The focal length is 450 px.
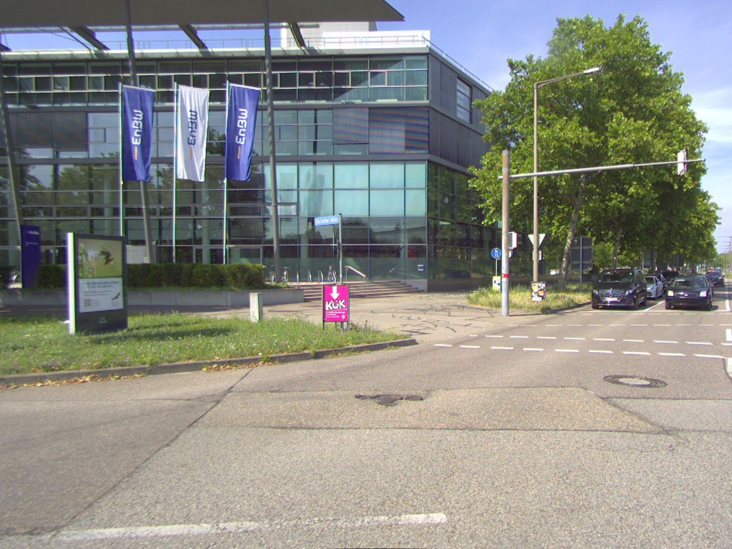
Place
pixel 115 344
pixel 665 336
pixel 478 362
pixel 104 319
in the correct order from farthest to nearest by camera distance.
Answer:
pixel 104 319
pixel 665 336
pixel 115 344
pixel 478 362

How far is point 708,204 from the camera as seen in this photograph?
45.2 metres

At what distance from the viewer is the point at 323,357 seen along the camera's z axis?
360 inches

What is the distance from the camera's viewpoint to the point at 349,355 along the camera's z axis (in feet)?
30.5

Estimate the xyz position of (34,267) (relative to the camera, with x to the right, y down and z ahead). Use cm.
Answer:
(-1529, -28, 2136)

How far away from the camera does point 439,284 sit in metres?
34.2

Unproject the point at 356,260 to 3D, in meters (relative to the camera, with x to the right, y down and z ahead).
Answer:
(-0.71, -1.01, 33.13)

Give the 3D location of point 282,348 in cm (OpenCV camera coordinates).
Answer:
(-172, 147, 927)

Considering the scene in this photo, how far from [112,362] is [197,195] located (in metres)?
34.1

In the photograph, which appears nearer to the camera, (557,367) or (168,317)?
(557,367)

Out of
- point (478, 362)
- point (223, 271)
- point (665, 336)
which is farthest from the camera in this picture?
point (223, 271)

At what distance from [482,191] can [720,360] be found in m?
18.3

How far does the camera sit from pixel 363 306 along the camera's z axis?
1855 centimetres

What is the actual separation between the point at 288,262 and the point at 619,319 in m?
34.1

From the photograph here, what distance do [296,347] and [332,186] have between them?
24689 mm

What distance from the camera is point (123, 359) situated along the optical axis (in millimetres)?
7936

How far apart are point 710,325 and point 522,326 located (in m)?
5.47

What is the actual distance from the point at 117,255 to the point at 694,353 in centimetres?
1354

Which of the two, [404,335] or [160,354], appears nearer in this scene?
[160,354]

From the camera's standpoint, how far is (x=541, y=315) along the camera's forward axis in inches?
656

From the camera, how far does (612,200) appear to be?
114 ft

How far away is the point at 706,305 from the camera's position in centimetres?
1982

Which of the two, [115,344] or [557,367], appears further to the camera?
[115,344]
